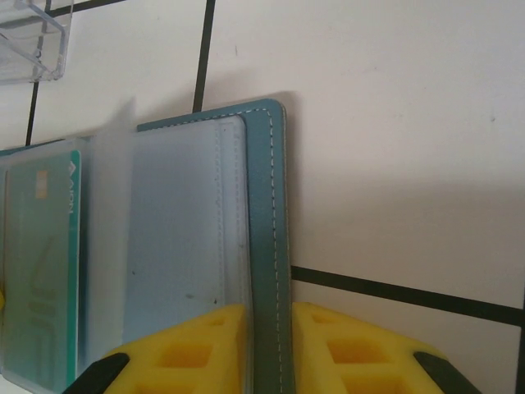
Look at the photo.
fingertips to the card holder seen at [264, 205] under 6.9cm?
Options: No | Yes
Yes

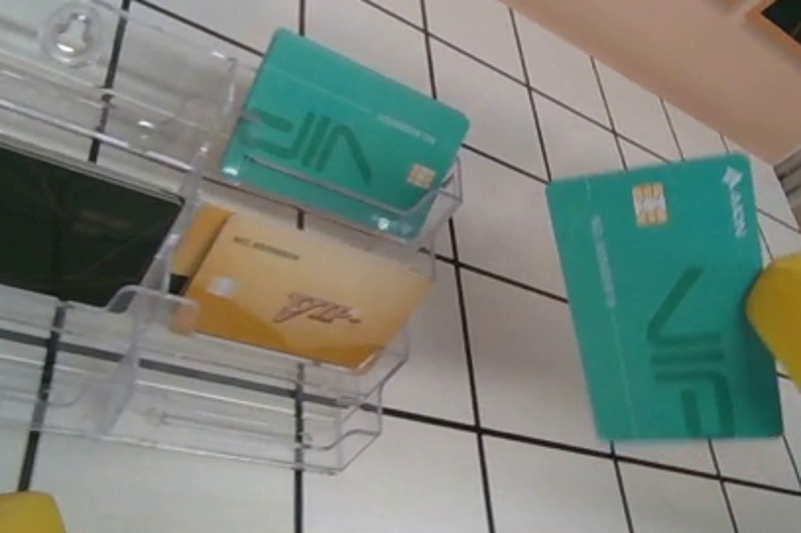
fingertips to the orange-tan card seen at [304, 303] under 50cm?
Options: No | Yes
Yes

